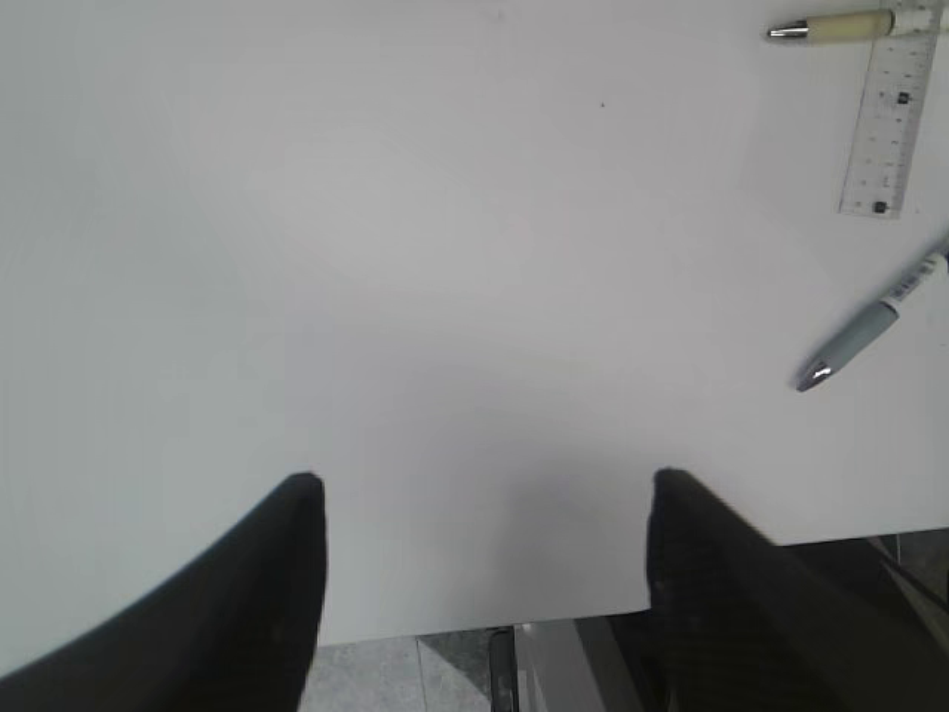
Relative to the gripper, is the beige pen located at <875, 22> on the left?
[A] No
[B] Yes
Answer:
A
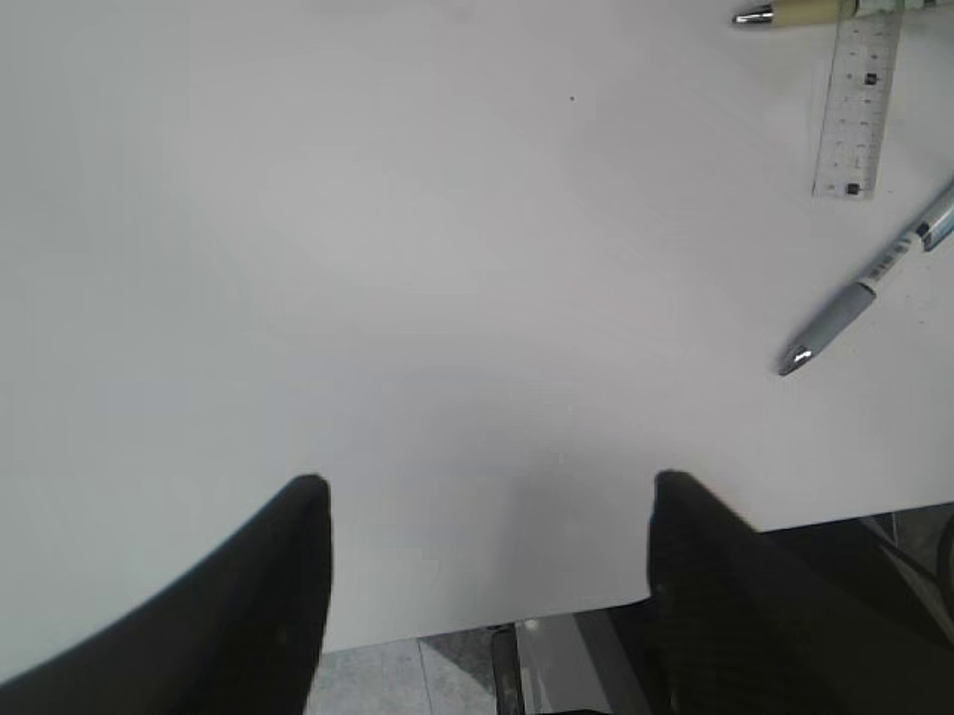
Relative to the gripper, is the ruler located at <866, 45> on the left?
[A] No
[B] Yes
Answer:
A
